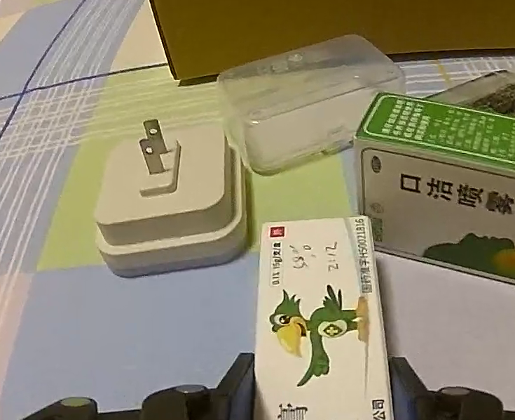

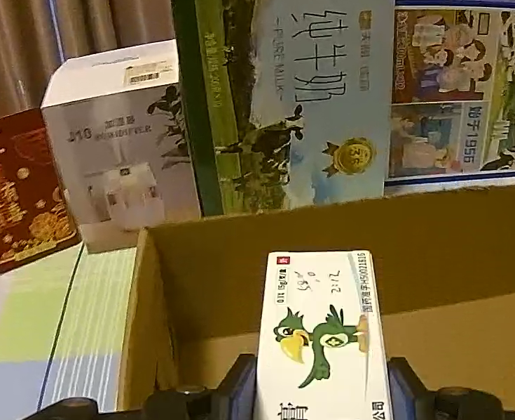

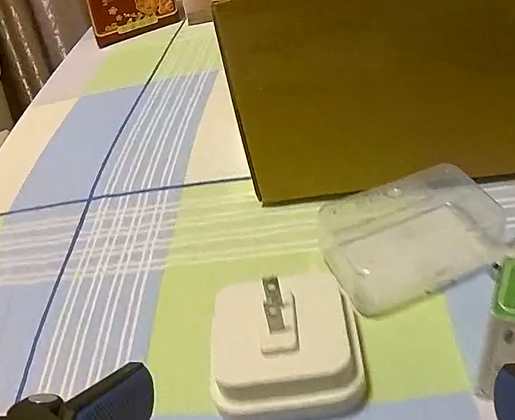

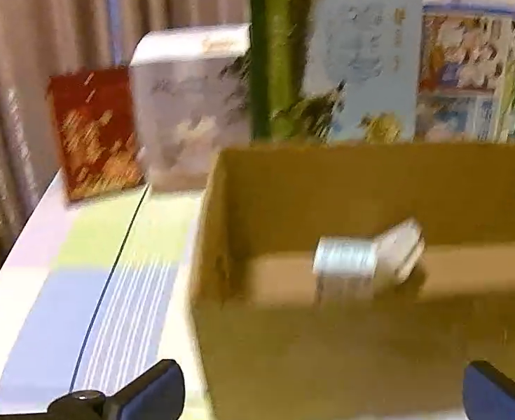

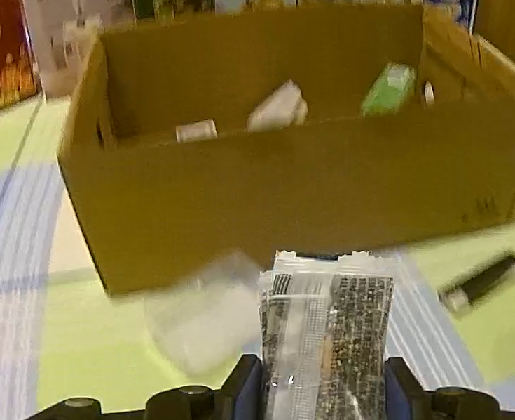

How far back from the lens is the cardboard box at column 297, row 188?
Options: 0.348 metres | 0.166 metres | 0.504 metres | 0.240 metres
0.348 metres
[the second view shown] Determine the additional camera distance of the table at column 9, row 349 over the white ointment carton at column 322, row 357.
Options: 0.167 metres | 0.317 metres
0.317 metres
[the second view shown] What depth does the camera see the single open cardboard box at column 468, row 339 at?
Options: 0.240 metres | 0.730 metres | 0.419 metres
0.419 metres
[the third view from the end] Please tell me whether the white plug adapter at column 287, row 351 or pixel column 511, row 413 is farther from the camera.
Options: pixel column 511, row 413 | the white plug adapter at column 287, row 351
the white plug adapter at column 287, row 351
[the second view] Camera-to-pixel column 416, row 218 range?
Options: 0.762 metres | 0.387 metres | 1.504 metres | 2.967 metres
0.387 metres
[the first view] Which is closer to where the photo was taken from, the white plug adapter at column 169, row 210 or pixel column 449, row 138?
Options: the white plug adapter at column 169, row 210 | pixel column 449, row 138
pixel column 449, row 138
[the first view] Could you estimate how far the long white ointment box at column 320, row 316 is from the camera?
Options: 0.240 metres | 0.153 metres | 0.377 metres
0.153 metres
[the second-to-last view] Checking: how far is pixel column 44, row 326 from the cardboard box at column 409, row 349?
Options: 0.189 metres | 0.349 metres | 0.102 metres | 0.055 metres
0.349 metres
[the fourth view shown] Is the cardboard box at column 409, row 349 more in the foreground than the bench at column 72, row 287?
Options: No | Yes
Yes
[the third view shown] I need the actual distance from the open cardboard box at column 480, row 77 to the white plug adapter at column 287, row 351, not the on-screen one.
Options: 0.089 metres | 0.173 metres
0.173 metres
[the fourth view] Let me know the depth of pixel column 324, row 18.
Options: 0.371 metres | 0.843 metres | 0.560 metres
0.560 metres
